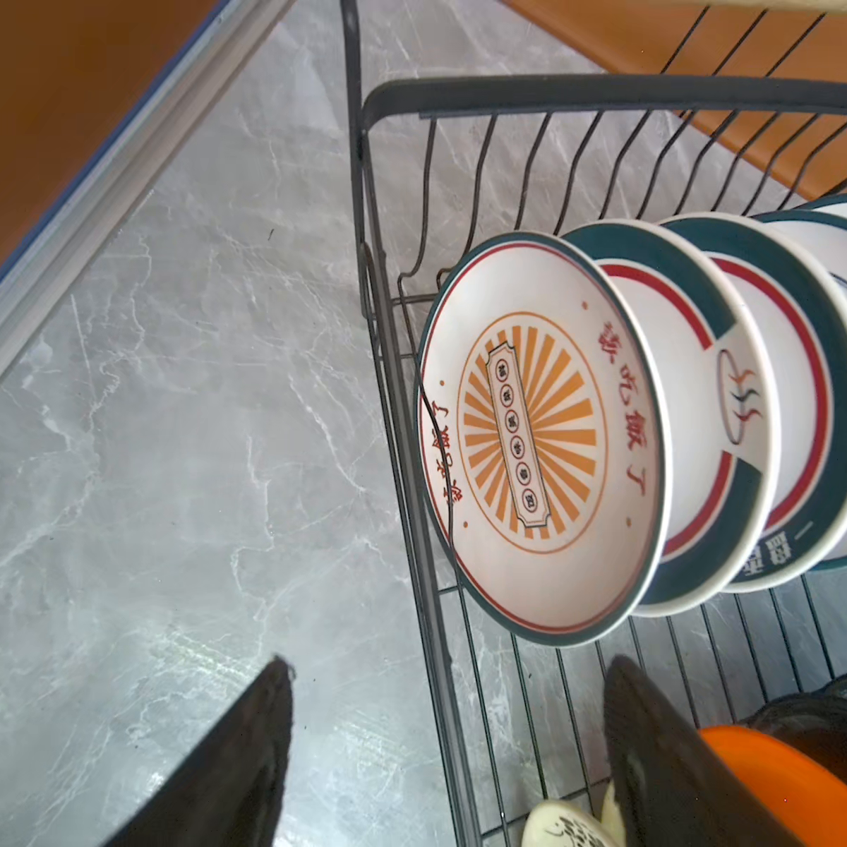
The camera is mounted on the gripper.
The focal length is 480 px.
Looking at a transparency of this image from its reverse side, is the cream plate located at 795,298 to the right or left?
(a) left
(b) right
(a) left
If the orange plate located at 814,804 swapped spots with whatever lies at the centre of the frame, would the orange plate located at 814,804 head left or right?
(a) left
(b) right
(a) left
